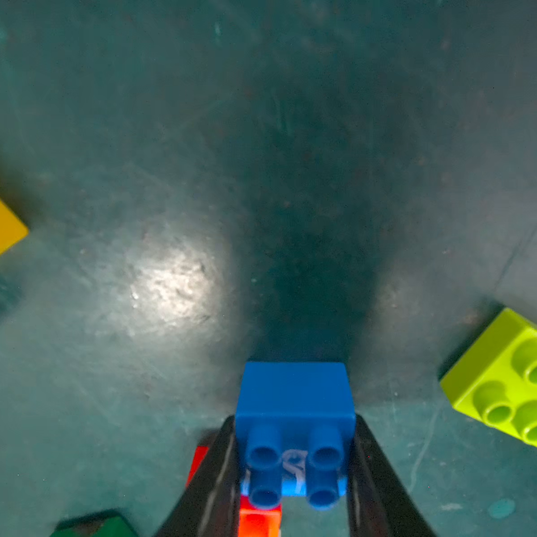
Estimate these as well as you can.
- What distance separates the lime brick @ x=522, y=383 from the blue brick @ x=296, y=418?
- Around 6.8 cm, point to point.
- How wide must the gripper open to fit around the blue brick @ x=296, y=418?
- Maybe 3.0 cm.
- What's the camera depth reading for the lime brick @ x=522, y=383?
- Somewhere near 8.8 cm.
